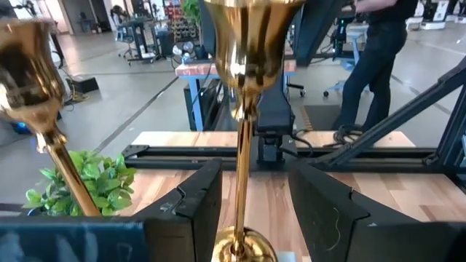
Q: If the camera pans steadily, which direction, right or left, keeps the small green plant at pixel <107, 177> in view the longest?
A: left
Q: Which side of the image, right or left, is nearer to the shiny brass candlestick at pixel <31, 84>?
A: left
